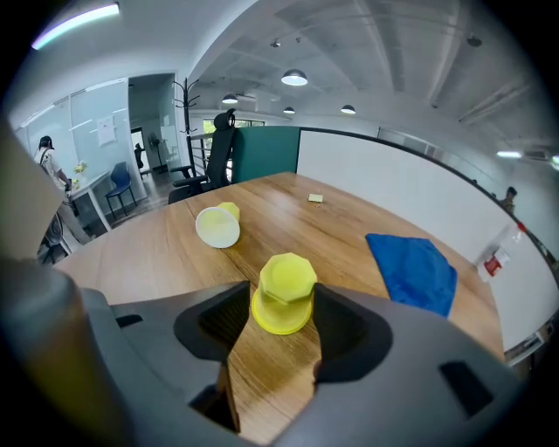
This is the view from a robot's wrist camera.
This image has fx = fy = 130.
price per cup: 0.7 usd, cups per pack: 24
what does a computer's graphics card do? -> it processes and renders the images that show up on the screen.
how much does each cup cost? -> 0.7 usd
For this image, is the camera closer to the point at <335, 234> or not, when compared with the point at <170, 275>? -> no
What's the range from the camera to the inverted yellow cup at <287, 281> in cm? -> Its depth is about 10.0 cm.
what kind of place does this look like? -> an office-like room
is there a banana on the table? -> no, there isn't one
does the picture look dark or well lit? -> it's well lit, though the corners go black from the fisheye lens.
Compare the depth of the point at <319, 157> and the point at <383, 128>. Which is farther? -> The point at <383, 128> is deeper.
